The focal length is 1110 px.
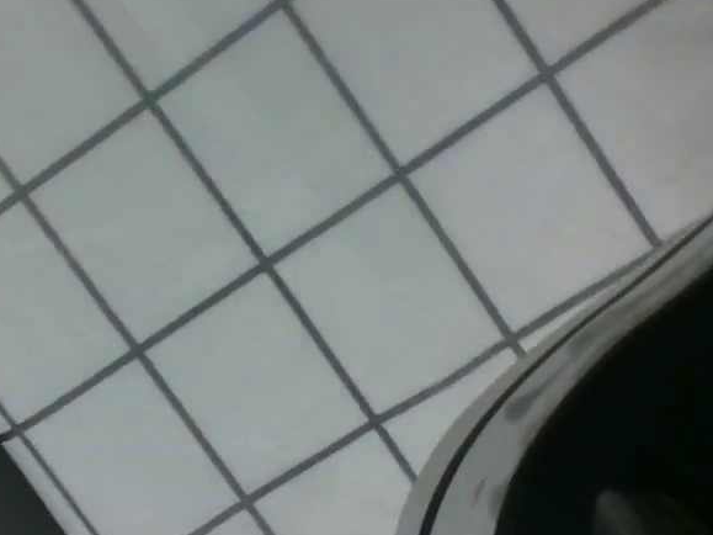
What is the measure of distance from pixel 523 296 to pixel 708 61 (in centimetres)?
6.7

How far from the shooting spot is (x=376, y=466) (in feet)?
0.937

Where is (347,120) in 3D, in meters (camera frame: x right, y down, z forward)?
(-0.002, -0.035, 0.269)

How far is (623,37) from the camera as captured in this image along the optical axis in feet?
0.867

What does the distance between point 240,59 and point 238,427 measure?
0.092 m

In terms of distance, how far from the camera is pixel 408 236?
274 millimetres

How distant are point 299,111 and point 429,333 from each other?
0.063 m

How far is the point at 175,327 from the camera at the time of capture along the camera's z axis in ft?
0.916

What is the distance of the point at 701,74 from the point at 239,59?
106mm

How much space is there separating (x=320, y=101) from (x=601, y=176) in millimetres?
68

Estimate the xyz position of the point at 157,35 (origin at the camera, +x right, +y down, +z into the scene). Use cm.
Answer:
(-4.8, -5.6, 26.6)

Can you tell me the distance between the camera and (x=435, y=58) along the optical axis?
266 mm

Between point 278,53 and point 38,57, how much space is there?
0.059 meters

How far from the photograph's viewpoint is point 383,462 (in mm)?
285

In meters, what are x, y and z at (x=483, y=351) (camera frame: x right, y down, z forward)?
(0.031, 0.021, 0.279)

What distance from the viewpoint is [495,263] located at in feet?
0.902

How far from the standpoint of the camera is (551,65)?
0.266 meters

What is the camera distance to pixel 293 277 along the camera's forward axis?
27.7 centimetres
